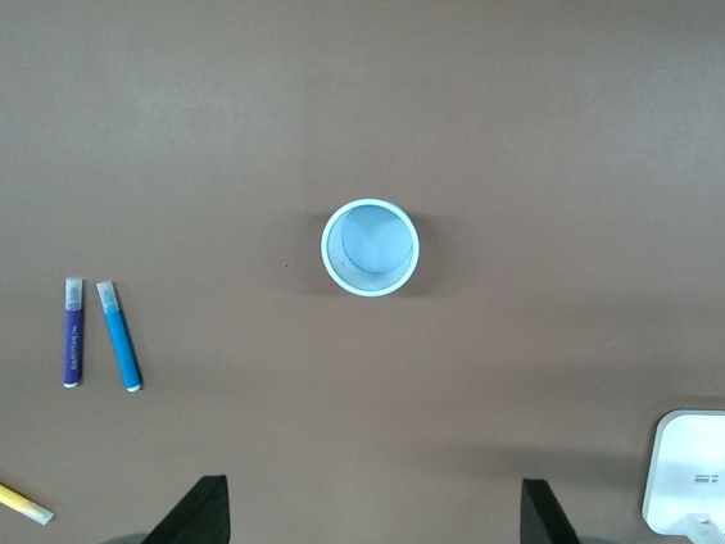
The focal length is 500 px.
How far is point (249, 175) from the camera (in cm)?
53.6
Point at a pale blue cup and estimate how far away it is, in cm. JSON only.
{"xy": [370, 248], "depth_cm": 54.9}
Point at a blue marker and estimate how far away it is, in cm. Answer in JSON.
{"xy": [119, 353], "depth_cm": 57.4}
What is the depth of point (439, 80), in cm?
51.2
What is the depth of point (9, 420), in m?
0.607
